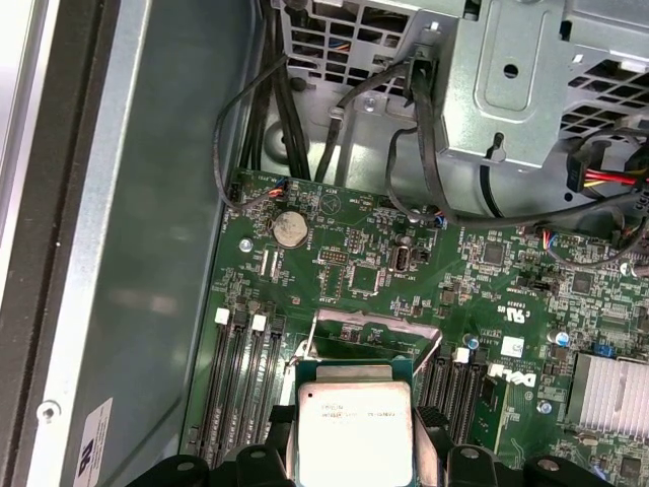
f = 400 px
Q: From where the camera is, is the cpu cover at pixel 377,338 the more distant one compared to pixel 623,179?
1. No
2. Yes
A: 2
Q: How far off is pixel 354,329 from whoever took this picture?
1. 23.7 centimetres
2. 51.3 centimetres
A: 1
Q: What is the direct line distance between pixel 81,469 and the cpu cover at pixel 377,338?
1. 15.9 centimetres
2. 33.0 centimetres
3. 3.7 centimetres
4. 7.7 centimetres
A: 1
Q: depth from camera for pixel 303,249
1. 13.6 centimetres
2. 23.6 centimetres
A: 2
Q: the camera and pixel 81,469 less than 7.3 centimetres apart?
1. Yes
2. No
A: 2
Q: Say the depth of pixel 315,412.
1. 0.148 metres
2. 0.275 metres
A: 1
